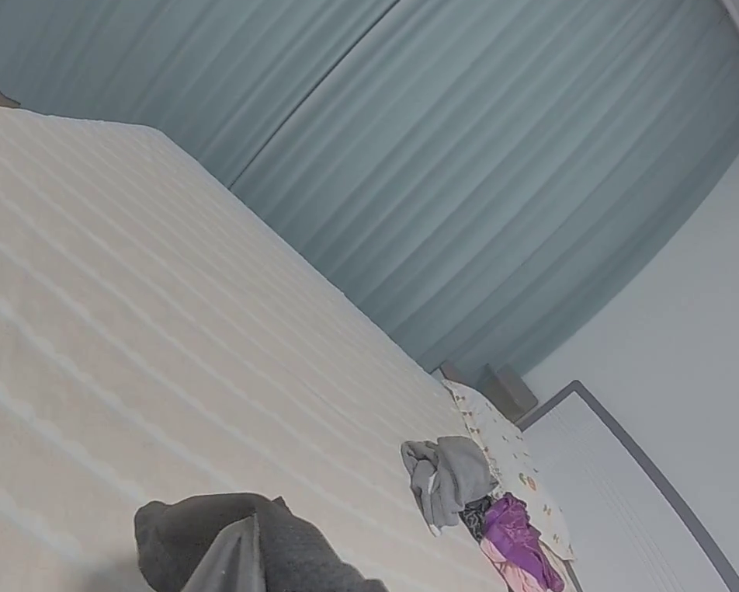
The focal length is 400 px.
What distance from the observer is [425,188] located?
1.715 meters

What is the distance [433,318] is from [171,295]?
150.5cm

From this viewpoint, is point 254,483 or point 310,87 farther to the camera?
point 310,87

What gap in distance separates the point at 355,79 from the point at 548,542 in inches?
70.79

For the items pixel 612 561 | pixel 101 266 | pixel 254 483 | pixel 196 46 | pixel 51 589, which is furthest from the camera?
pixel 196 46

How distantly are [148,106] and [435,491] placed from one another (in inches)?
68.23

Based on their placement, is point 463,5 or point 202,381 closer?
point 202,381

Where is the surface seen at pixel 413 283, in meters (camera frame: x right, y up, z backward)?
(0.199, 0.055, -1.852)

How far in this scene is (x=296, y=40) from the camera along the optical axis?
1451 mm

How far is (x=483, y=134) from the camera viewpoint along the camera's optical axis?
1.668 metres

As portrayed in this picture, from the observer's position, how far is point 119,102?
1423 millimetres

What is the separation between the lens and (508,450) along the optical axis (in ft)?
4.226

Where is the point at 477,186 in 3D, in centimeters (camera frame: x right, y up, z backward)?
(47.4, 46.9, -173.9)

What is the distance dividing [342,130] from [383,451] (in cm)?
129.5

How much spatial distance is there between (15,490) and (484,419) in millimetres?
1470

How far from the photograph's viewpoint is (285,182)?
5.368 ft

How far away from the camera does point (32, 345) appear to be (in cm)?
28.3

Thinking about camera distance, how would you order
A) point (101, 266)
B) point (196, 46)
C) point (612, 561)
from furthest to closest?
point (196, 46)
point (612, 561)
point (101, 266)

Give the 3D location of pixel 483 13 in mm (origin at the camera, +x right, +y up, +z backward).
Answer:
(517, 1150, -1499)

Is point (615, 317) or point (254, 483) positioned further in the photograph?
point (615, 317)

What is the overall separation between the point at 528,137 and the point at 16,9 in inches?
94.78

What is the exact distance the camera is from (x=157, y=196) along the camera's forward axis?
794mm

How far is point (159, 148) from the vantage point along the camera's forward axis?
3.522ft
